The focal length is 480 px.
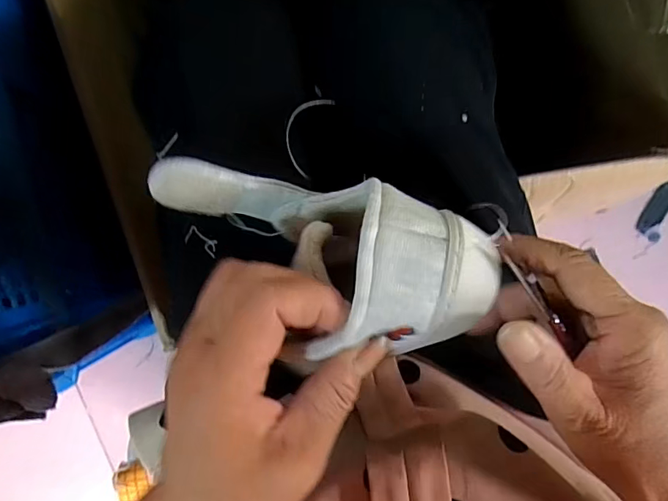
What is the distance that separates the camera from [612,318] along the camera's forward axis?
0.199m

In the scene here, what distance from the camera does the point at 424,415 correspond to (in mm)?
304

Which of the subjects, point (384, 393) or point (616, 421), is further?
point (384, 393)

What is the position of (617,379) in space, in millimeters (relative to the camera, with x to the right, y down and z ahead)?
(117, 53, 197)

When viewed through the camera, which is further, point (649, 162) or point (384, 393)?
point (649, 162)

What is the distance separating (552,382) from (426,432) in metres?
0.088

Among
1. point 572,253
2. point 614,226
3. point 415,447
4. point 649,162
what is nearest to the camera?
point 572,253

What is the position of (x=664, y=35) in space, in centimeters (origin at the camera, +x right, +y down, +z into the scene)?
(27.0, -17.6, 39.1)

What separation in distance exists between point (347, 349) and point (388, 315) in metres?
0.022

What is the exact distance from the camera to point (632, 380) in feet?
0.635

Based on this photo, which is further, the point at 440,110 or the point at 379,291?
the point at 440,110

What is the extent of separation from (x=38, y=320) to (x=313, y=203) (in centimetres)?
27.1

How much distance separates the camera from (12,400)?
0.924 ft

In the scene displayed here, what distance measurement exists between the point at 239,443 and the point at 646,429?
0.527 ft

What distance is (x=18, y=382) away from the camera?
28.7 centimetres

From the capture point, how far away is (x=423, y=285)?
0.602ft

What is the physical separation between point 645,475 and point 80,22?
20.45 inches

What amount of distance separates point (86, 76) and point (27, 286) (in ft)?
0.637

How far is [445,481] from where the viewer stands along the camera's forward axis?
231 mm

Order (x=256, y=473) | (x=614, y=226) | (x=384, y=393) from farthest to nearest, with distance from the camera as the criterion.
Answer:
(x=614, y=226) → (x=384, y=393) → (x=256, y=473)

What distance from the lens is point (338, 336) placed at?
0.187 metres

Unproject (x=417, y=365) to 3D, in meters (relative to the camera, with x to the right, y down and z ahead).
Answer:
(0.057, 0.077, 0.322)

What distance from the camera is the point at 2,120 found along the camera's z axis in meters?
0.379
